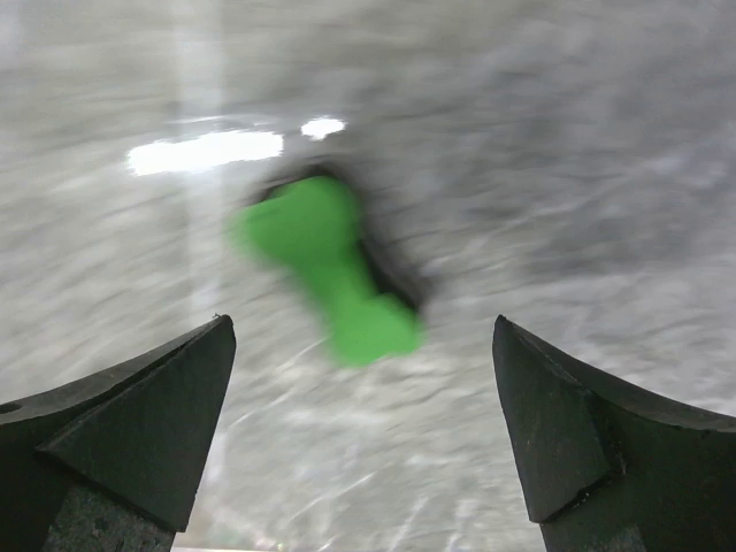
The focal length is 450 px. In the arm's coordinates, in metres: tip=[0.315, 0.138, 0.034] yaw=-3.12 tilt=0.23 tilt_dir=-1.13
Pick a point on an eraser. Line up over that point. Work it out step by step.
Eraser: at (328, 275)
Spot straight below the gripper: (361, 329)
Offset right in the picture ≈ -0.010 m
Offset up in the picture ≈ 0.021 m
Picture right, in the arm's axes = (cos(yaw), sin(yaw)) = (cos(-3.12), sin(-3.12)) = (-1.000, -0.022)
Picture up, in the arm's axes = (-sin(yaw), cos(yaw)) = (0.022, -1.000)
Move = offset right × picture right + offset up × picture up = -0.010 × (-1.000, -0.022) + 0.021 × (0.022, -1.000) = (0.010, -0.021) m
Target = tip + move = (0.315, 0.138) + (0.010, -0.021) = (0.325, 0.117) m
Distance to move = √(0.010² + (-0.021)²) = 0.023 m
Lined up to begin with (within 0.02 m)? 0.023 ≥ 0.02, so no
